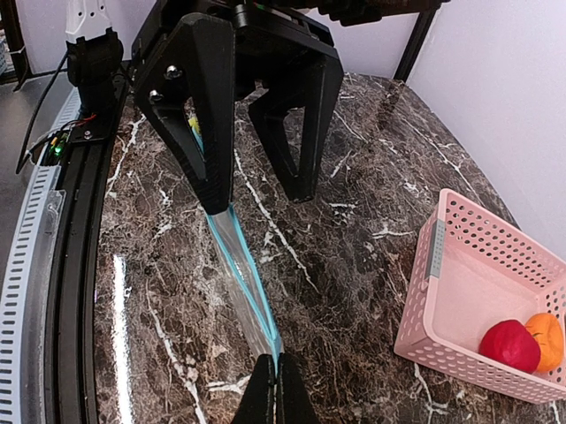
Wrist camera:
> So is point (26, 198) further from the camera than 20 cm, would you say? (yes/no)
Yes
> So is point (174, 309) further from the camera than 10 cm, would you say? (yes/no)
Yes
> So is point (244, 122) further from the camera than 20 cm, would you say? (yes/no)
Yes
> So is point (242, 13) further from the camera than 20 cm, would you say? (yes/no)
No
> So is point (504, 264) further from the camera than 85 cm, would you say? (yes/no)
No
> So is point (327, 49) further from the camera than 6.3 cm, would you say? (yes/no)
Yes
